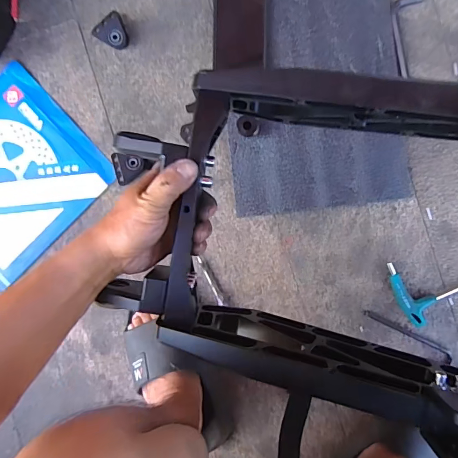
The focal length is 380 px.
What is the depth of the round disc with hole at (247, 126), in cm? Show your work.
Edge pixels: (236, 126), (259, 126)
Real span ≈ 3.3 cm
Apparent span = 259 - 236 = 23 px
Depth = focal length × real span / apparent span = 380 × 3.3 / 23 = 54.5 cm
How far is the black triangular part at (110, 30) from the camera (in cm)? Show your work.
Edge pixels: (101, 20), (126, 47)
Real span ≈ 5.5 cm
Apparent span = √((126 - 101)² + (47 - 20)²) = 37 px
Depth = focal length × real span / apparent span = 380 × 5.5 / 37 = 56.5 cm
